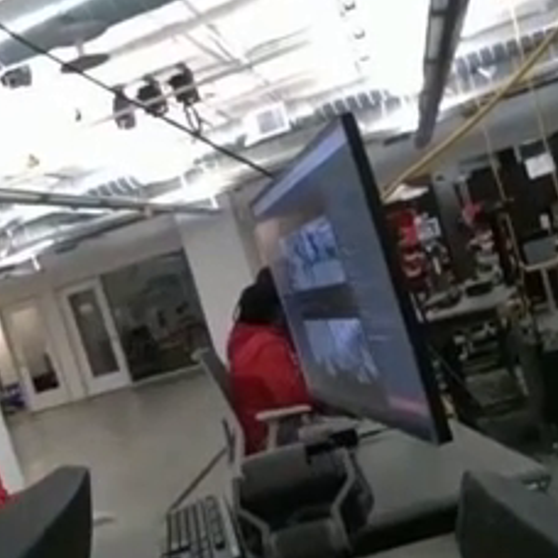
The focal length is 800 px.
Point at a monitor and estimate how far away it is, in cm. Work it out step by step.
Pixel: (324, 231)
Edges: (299, 158), (388, 425)
Apparent span = √((388 - 299)² + (425 - 158)²) = 281 px
Real span ≈ 41.8 cm
Distance = focal length × real span / apparent span = 800 × 41.8 / 281 = 119.0 cm
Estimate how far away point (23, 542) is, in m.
0.08
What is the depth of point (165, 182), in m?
5.40
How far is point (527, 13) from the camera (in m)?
5.12
